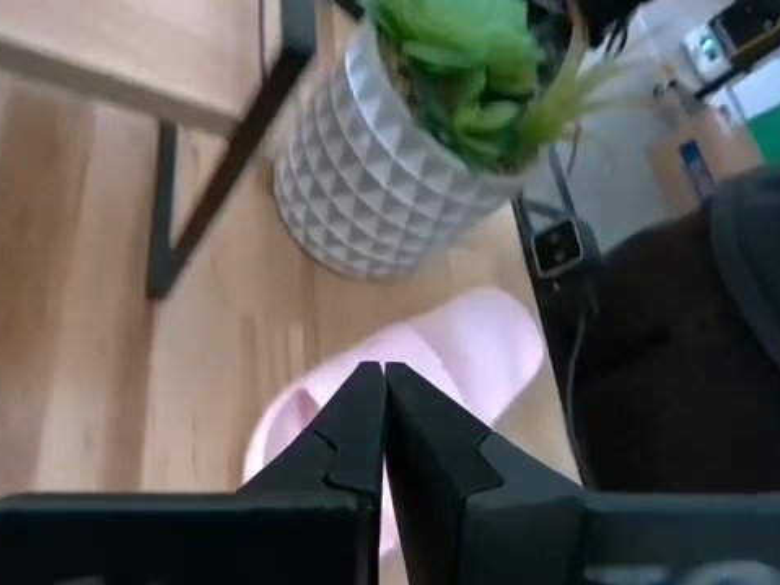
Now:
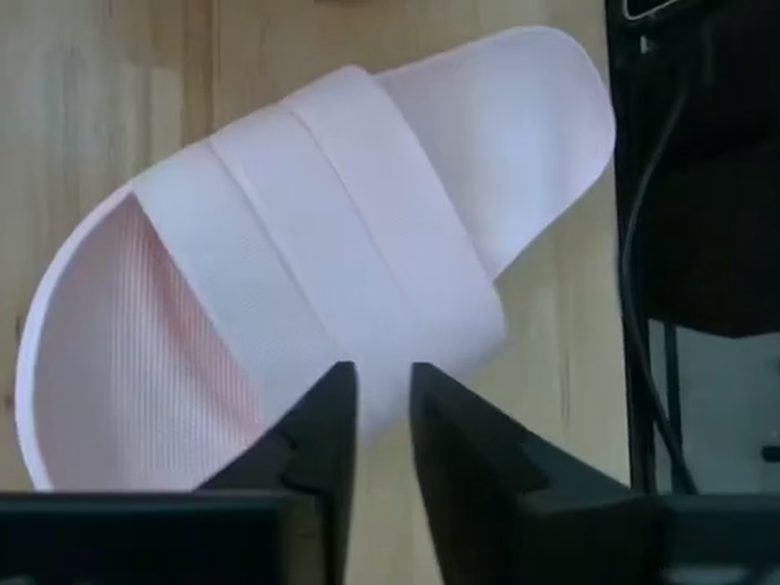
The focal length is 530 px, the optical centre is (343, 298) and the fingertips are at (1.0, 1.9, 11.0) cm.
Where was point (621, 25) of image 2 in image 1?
[539, 278]
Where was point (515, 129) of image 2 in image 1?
[485, 347]
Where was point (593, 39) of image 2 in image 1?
[524, 286]
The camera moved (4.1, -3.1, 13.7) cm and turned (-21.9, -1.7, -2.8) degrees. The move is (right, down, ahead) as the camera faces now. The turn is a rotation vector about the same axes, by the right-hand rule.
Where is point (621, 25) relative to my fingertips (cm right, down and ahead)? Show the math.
Same point in image 1: (539, 278)
Lens distortion: too large to triangulate
Estimated depth ≈ 26.8 cm
Right of the camera ≈ 14.2 cm
Down from the camera ≈ -14.0 cm
Offset = (right, down, depth) − fingertips = (14.2, -14.0, 26.8) − (1.0, 1.9, 11.0) = (13.2, -15.9, 15.8) cm
Between the fingers? no
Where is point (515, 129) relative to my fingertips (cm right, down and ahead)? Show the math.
Same point in image 1: (485, 347)
Lens distortion: small, but the shift is too small to rely on once the turn is undone
Estimated depth ≈ 17.9 cm
Right of the camera = (x − centre x) × depth / focal length = (515 − 343) × 17.9 / 530 = 5.8 cm
Down from the camera = (y − centre y) × depth / focal length = (129 − 298) × 17.9 / 530 = -5.7 cm
Offset = (right, down, depth) − fingertips = (5.8, -5.7, 17.9) − (1.0, 1.9, 11.0) = (4.8, -7.6, 6.9) cm
Between the fingers? no
